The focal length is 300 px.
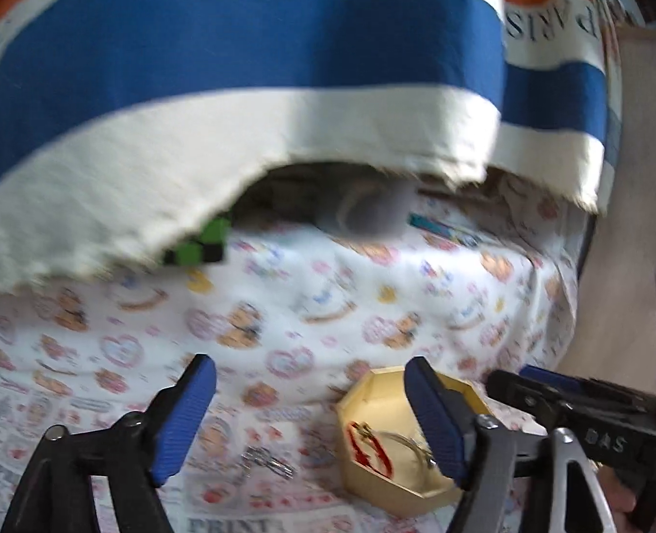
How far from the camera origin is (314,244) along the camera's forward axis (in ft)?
0.63

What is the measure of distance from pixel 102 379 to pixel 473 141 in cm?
30.6

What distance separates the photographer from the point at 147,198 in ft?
0.26

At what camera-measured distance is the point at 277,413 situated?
0.730ft

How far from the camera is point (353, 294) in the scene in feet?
0.69

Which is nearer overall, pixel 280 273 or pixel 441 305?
pixel 280 273

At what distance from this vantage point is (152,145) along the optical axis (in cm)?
7.4

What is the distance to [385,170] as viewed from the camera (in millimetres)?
148

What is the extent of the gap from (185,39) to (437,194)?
1.012 ft

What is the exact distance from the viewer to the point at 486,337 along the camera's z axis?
0.27 meters

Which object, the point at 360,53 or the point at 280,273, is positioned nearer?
the point at 360,53

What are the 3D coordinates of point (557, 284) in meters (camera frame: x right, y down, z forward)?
(0.266, 0.017, 0.269)

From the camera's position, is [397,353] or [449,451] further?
[397,353]

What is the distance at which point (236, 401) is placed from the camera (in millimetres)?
221

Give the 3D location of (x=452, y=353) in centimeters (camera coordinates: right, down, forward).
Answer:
(12.4, 8.4, 26.8)

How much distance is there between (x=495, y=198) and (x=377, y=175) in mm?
252

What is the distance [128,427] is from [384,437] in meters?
0.20
